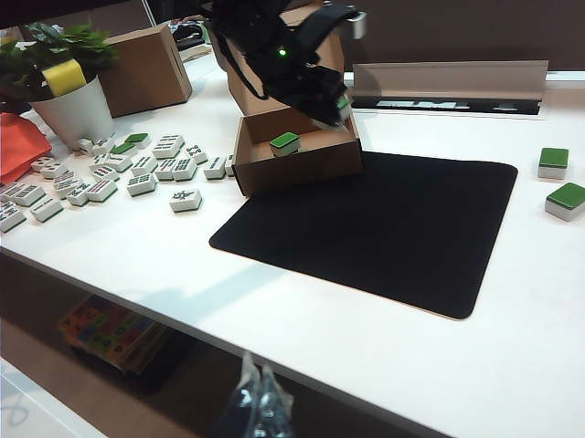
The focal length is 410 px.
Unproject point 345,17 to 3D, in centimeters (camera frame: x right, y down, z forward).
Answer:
(5.3, -22.4, 46.8)

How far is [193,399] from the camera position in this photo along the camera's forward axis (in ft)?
4.225

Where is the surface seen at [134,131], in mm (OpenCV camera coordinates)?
(-389, -205, 997)

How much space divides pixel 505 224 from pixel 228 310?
353 mm

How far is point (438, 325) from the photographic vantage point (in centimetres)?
42.1

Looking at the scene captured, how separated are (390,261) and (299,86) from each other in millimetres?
231

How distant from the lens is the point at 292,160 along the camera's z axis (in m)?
0.635

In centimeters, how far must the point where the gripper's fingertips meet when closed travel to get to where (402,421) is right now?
31.8

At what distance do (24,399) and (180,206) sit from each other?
32.9 centimetres

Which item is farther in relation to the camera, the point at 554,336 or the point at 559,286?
the point at 559,286

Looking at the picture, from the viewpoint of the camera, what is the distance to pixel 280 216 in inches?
24.17

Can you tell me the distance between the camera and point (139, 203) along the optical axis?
2.402ft

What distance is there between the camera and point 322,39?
46.4cm

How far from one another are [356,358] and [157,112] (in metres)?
0.882

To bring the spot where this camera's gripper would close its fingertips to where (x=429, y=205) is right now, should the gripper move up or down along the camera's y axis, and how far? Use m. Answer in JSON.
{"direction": "up", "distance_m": 0.053}

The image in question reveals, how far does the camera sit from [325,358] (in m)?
0.420

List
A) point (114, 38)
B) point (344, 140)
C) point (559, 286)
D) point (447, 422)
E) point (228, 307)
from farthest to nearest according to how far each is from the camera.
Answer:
point (114, 38) → point (344, 140) → point (228, 307) → point (559, 286) → point (447, 422)

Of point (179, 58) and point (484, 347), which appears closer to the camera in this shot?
point (484, 347)

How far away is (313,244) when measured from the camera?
0.552 meters

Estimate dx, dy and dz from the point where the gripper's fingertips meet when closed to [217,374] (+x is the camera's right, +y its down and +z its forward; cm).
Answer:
(-25.1, 46.9, 124.6)

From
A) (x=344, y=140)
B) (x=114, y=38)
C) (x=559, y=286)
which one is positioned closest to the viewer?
(x=559, y=286)

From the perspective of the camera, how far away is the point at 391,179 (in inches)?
24.82

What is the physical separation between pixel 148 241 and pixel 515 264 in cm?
50.1

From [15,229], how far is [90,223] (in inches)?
6.13

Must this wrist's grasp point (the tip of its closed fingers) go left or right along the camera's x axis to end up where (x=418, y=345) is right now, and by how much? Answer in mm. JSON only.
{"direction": "right", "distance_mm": 127}

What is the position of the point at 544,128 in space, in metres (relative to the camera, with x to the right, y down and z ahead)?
(0.387, -0.141, 0.655)

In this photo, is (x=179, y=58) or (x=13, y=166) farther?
(x=179, y=58)
